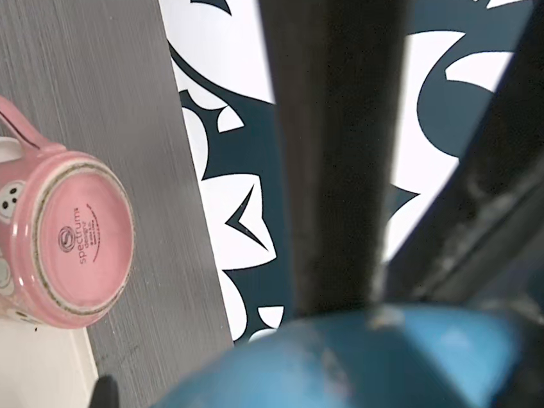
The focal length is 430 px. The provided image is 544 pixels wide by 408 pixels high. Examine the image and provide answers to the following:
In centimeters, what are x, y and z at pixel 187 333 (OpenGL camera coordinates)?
(-10.2, -14.0, -49.5)

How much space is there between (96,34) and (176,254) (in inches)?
9.56

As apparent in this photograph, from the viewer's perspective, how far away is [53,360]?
1.020 feet

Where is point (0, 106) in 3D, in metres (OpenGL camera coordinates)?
(-0.154, 0.052, -0.215)

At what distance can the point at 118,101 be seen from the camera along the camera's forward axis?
425mm

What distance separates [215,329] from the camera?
1.823ft

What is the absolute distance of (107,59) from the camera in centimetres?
41.6

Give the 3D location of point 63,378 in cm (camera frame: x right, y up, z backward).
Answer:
(-16.6, -13.1, -31.9)

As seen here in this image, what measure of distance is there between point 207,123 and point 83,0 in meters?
0.228

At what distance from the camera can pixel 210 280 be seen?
0.563m

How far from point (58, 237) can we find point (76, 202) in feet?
0.068

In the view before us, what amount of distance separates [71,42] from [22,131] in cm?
19.9

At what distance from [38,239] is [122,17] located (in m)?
0.346

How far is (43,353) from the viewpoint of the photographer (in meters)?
0.304

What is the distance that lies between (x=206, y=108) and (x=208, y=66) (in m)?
0.052

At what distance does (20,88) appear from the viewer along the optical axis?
311 millimetres

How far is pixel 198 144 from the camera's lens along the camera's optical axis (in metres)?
0.590

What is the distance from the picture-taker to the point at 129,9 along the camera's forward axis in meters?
0.465
